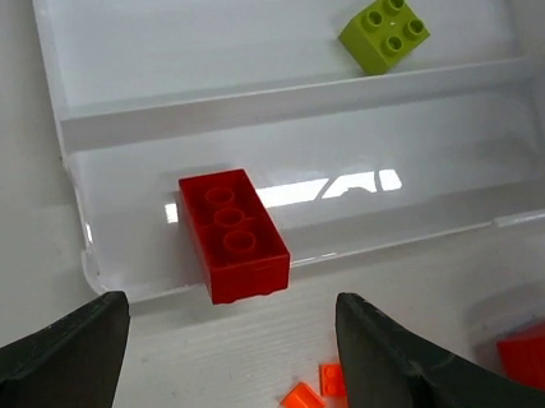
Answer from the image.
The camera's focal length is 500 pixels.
does the small lime green brick at column 384, row 32 fall within 10 cm of gripper tips No
